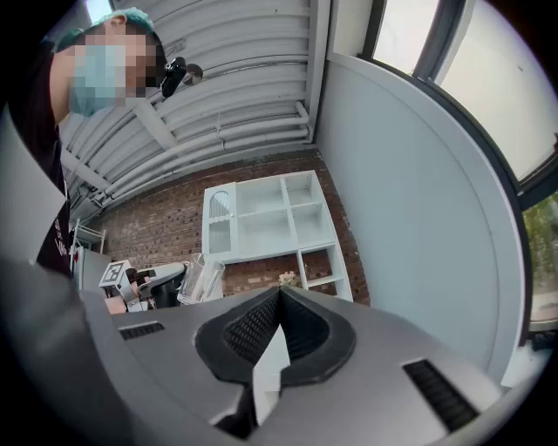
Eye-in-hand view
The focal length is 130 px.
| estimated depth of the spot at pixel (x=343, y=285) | 84.7 centimetres |
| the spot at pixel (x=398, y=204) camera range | 65.4 centimetres |
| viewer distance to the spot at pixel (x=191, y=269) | 24.1 centimetres |
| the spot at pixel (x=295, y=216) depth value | 120.4 centimetres |
